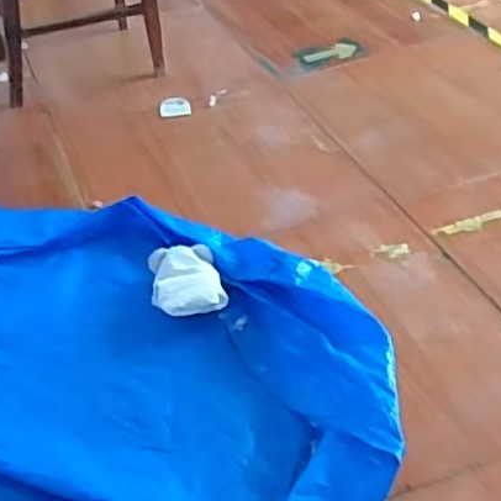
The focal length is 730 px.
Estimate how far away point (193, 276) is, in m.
1.300
